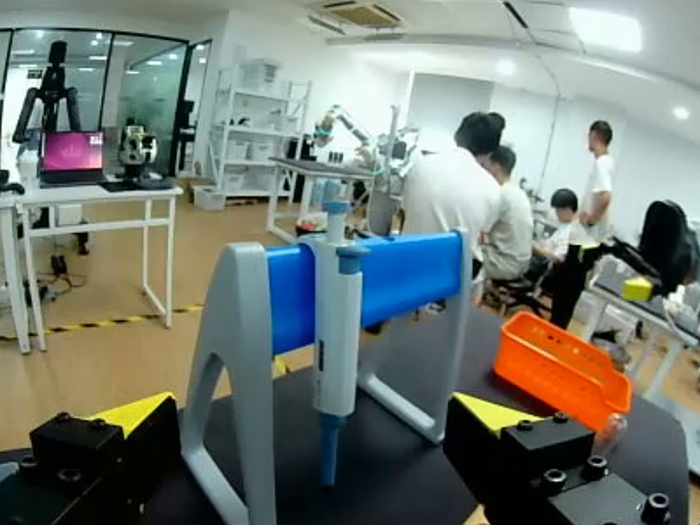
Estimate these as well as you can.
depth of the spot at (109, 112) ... 14.0 feet
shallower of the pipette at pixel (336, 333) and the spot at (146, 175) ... the pipette at pixel (336, 333)
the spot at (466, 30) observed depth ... 11.3 feet
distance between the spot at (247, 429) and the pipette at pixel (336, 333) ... 0.3 feet
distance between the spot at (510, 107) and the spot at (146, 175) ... 17.1 feet
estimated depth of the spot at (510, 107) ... 16.4 feet
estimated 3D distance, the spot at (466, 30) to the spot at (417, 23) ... 1.9 feet
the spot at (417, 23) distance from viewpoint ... 11.9 feet
